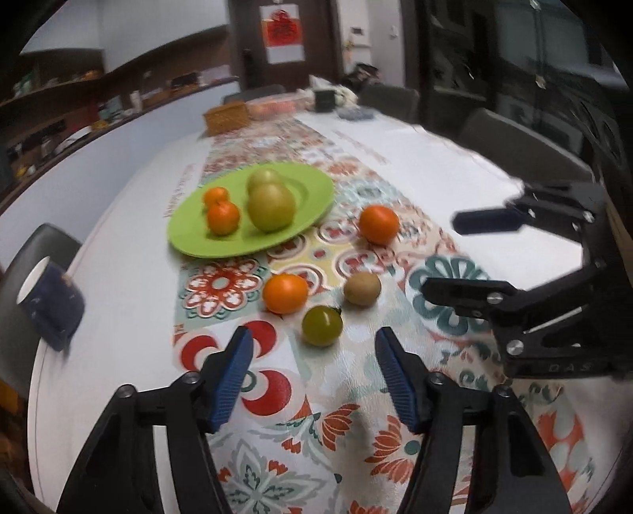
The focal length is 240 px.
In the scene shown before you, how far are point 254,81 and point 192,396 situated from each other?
8.034ft

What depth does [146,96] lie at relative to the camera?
128.2 cm

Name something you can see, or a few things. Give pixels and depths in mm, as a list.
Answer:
- dull green round fruit (323,326): 154 mm
- green plate (317,186): 297 mm
- patterned tablecloth (277,467): 109 mm

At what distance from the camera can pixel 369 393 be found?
0.139m

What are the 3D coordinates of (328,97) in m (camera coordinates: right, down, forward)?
(0.052, -0.624, 0.728)

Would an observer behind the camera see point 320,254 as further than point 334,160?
No

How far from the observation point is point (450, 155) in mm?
413

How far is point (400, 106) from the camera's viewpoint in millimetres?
648

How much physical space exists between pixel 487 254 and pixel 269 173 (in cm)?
26.8

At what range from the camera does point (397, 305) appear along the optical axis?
0.183 metres

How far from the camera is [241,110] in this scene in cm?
70.1

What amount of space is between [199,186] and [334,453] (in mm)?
446

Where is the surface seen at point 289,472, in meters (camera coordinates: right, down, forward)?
(-0.014, 0.120, 0.106)

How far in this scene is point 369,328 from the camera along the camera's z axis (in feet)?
0.563

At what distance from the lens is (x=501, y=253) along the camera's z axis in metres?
0.209

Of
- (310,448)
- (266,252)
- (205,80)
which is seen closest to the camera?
(310,448)

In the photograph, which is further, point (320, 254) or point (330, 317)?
point (320, 254)

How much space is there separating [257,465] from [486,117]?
71.2cm
